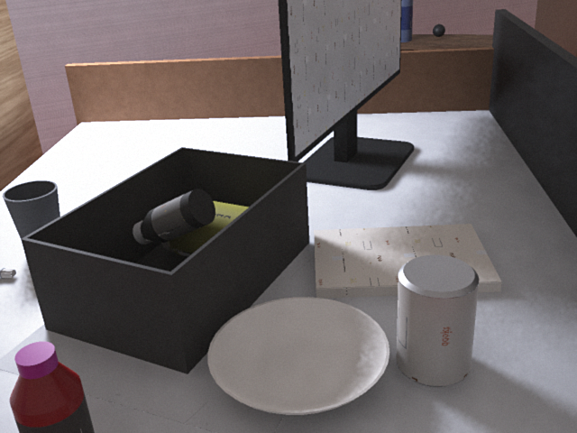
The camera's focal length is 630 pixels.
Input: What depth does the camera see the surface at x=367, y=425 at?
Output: about 57.4 cm
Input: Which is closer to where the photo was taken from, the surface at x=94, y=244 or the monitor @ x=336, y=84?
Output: the surface at x=94, y=244
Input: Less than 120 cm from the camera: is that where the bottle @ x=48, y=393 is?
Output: yes
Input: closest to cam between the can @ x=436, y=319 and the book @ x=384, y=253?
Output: the can
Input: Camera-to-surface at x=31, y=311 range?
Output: about 77.1 cm
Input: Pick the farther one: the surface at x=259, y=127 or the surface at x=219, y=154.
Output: the surface at x=259, y=127
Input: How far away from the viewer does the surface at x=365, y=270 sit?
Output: about 78.6 cm
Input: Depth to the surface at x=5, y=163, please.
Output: about 136.3 cm
